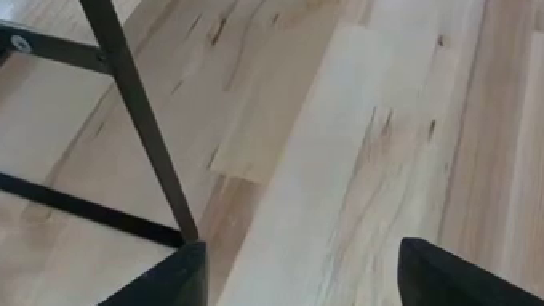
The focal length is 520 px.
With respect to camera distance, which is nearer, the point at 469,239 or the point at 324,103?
the point at 469,239

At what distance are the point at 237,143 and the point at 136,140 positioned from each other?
65 millimetres

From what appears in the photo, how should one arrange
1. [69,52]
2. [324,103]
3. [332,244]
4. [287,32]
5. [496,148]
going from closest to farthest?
[69,52]
[332,244]
[496,148]
[324,103]
[287,32]

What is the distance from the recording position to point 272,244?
0.927 ft

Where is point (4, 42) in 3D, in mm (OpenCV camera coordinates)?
(-94, -39, 180)

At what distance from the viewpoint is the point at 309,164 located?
312 mm

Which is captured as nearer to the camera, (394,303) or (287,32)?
(394,303)

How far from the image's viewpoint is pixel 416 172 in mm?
306

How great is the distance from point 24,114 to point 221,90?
0.134 m

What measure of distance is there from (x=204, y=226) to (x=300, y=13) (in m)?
0.186

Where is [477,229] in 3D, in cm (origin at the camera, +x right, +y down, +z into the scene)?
(11.1, 4.2, 28.2)

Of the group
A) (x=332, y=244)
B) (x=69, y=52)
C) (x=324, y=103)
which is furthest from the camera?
(x=324, y=103)

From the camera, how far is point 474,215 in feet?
0.943

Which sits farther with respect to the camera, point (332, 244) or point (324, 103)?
point (324, 103)

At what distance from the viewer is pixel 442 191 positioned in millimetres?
297

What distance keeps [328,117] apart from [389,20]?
10.1 centimetres

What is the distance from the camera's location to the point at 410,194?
0.297 m

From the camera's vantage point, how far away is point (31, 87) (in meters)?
0.359

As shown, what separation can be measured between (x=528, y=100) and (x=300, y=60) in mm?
149

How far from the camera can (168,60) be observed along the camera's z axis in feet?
1.211

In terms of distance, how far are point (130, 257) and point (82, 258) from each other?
0.027m

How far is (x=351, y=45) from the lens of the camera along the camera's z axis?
368 millimetres

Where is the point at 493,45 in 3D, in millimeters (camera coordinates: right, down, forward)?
(151, -73, 362)
